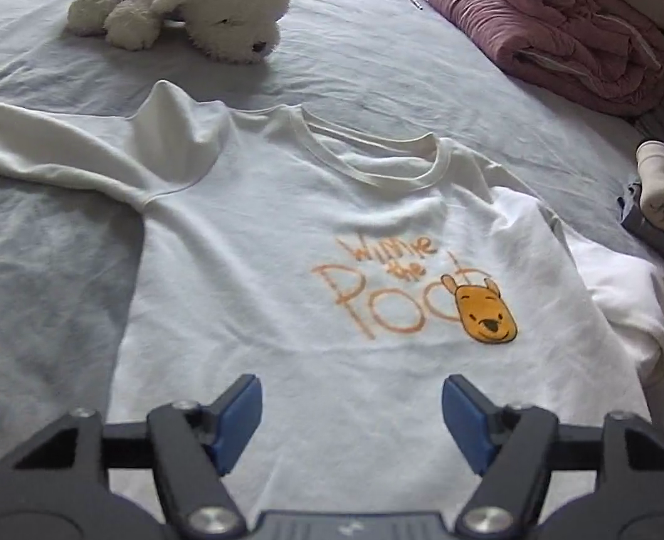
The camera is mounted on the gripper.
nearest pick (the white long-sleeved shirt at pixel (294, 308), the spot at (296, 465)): the spot at (296, 465)
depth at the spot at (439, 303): 29.6 cm
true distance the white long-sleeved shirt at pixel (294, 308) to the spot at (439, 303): 9.8 cm
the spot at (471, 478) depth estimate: 20.9 cm
